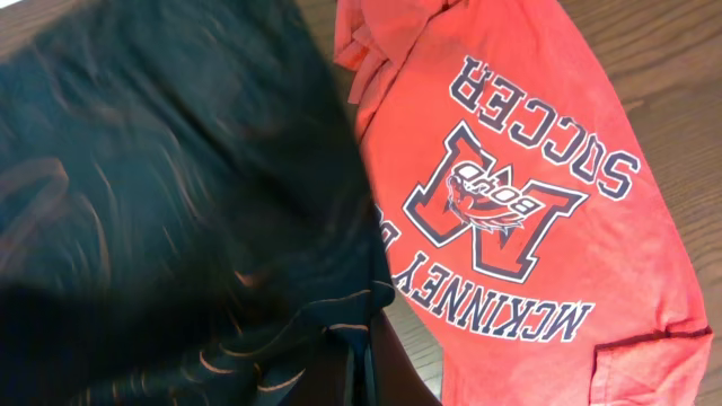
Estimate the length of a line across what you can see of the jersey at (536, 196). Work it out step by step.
Real size ≈ 27.0 cm
Edges: (384, 237), (649, 167)
Size in the image = √((649 - 384)² + (237 - 167)²) = 274 px
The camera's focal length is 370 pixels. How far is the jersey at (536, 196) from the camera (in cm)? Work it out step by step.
Depth = focal length · real size / size in the image = 370 · 27.0 / 274 = 36.5 cm
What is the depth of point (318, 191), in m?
0.348
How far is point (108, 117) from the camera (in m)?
0.352
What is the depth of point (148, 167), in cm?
35.2
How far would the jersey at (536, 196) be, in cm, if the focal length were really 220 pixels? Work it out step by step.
Depth = focal length · real size / size in the image = 220 · 27.0 / 274 = 21.7 cm
